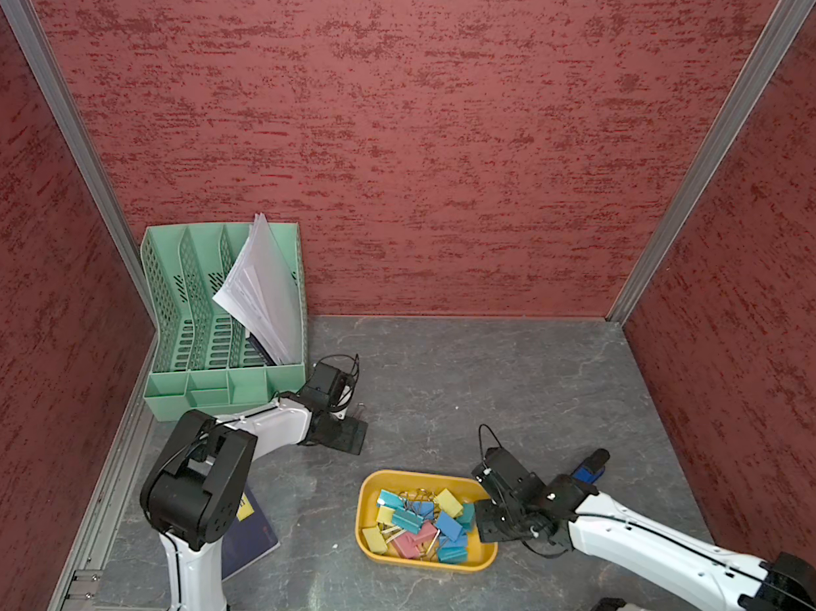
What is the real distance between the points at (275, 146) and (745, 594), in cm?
95.2
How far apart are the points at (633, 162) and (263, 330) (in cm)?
81.3
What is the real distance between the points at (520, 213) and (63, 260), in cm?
91.4
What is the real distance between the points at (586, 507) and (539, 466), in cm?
42.3
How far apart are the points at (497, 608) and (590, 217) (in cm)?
82.0
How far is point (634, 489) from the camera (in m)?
0.948
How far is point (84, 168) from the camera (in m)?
0.924
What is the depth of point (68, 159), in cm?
89.9
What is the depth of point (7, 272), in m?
0.740
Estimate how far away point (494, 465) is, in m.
0.665
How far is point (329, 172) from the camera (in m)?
0.955
